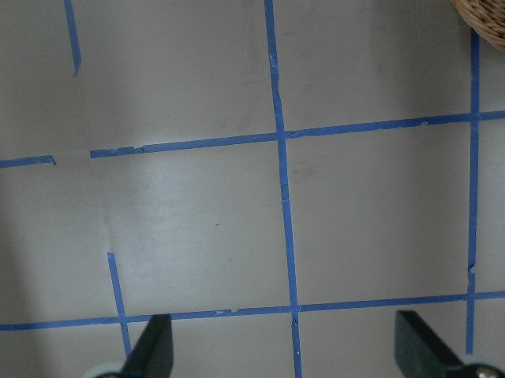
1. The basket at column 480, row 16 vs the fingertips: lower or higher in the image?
higher
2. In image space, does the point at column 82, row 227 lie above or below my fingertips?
above
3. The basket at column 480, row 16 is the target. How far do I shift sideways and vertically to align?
20.9 cm to the right, 20.9 cm up
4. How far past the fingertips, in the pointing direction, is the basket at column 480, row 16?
21.3 cm
